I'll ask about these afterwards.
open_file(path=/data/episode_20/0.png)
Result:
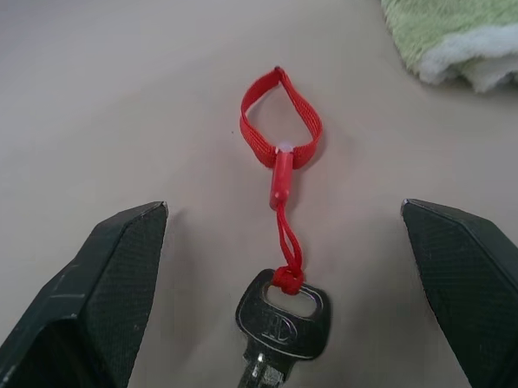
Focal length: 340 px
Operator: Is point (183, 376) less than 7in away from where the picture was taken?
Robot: yep
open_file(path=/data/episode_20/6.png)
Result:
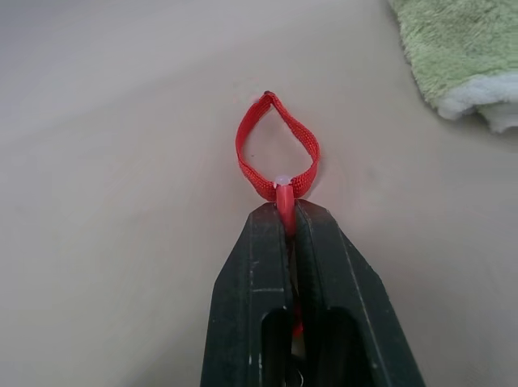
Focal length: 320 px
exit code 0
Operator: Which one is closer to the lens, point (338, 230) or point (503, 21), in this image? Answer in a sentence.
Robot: Point (338, 230) sits closer.
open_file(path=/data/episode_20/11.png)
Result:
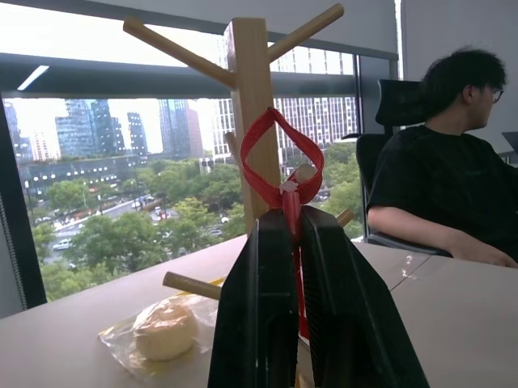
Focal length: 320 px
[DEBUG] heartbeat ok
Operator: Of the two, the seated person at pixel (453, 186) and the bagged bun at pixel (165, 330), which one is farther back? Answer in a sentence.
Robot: The seated person is further away.
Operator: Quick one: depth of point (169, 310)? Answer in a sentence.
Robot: I'd say 15.8in.
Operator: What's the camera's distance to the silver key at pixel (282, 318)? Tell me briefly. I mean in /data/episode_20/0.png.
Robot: Close to 3.6in.
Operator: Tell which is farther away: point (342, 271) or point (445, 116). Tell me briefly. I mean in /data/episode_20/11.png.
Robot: Point (445, 116), by depth.
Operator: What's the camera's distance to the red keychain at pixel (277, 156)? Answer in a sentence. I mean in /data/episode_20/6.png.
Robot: Its depth is about 4.7in.
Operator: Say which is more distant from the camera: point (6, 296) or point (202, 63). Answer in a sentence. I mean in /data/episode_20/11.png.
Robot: I think point (6, 296).
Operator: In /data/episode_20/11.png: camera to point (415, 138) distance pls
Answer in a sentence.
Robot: Its depth is about 35.8in.
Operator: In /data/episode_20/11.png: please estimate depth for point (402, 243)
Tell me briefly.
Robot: Around 32.9in.
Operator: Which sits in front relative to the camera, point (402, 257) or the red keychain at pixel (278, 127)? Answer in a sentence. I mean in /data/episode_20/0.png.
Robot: Point (402, 257) sits closer.
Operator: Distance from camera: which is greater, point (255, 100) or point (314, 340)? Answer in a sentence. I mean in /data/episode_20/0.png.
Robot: That would be point (255, 100).
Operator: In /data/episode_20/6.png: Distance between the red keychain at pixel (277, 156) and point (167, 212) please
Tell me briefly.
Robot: roughly 1.8in
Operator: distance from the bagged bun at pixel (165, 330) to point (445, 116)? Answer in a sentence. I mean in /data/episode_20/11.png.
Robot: The distance is about 37.3in.
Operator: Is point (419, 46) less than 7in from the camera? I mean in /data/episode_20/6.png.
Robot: yep
